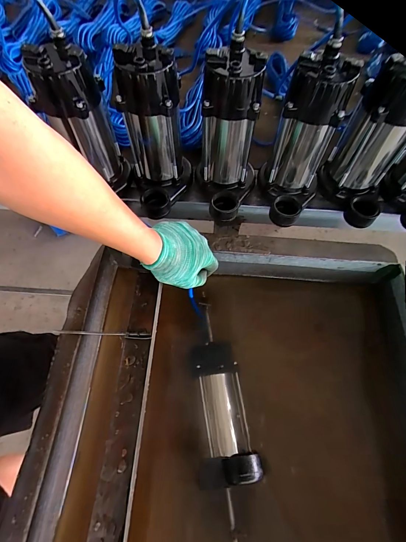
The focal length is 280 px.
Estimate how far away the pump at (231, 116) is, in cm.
47.8
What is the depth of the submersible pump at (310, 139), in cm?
47.3
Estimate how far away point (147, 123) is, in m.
0.426
